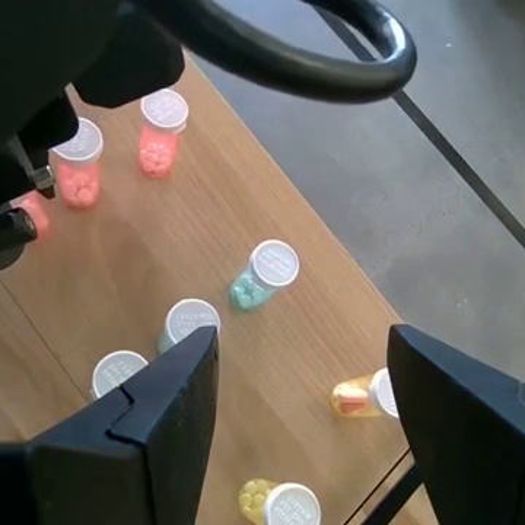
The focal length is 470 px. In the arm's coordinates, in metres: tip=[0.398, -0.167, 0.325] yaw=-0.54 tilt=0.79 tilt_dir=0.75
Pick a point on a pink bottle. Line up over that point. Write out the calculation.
Pink bottle: pixel (79, 152)
Where the gripper would land: (197, 411)
Offset right in the image ~ -0.077 m
Offset up in the image ~ 0.119 m
Image right, in the arm's axes = (cos(yaw), sin(yaw)) = (cos(-0.54), sin(-0.54)) = (0.858, -0.514)
Image up, in the arm's axes = (-sin(yaw), cos(yaw)) = (0.514, 0.858)
Move = offset right * image right + offset up * image up = -0.077 * (0.858, -0.514) + 0.119 * (0.514, 0.858) = (-0.005, 0.142) m
Target = tip + move = (0.398, -0.167) + (-0.005, 0.142) = (0.393, -0.025) m
Length of the move = sqrt((-0.005)**2 + 0.142**2) = 0.142 m
Lined up to begin with (within 0.02 m)? 0.142 >= 0.02, so no
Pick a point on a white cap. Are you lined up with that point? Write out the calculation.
White cap: pixel (164, 107)
Where the gripper would land: (197, 411)
Offset right in the image ~ -0.039 m
Offset up in the image ~ 0.158 m
Image right, in the arm's axes = (cos(yaw), sin(yaw)) = (cos(-0.54), sin(-0.54)) = (0.858, -0.514)
Image up, in the arm's axes = (-sin(yaw), cos(yaw)) = (0.514, 0.858)
Move = offset right * image right + offset up * image up = -0.039 * (0.858, -0.514) + 0.158 * (0.514, 0.858) = (0.048, 0.156) m
Target = tip + move = (0.398, -0.167) + (0.048, 0.156) = (0.446, -0.011) m
Length of the move = sqrt(0.048**2 + 0.156**2) = 0.163 m
Lined up (within 0.02 m)? 0.163 >= 0.02, so no
